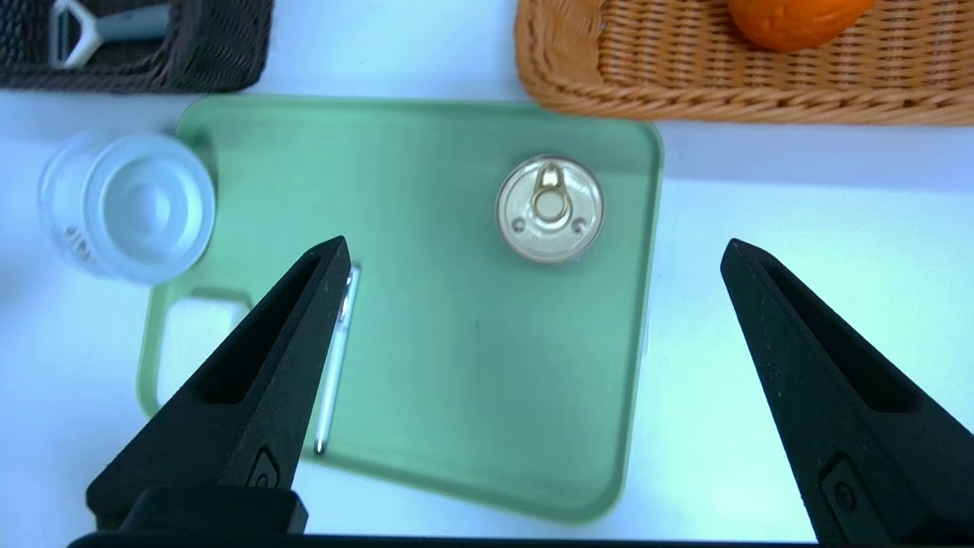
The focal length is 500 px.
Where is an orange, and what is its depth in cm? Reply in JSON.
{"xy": [789, 25], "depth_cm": 25.9}
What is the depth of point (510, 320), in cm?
34.3
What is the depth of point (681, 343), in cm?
31.9
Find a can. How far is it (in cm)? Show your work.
Location: (549, 199)
Endpoints: (550, 155), (550, 263)
Size in the image = 263 − 155 = 108 px
True size ≈ 6.6 cm
Depth = focal length × true size ÷ size in the image = 500 × 6.6 ÷ 108 = 30.6 cm
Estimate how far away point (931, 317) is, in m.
0.291
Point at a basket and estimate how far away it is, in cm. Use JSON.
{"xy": [644, 59], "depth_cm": 31.7}
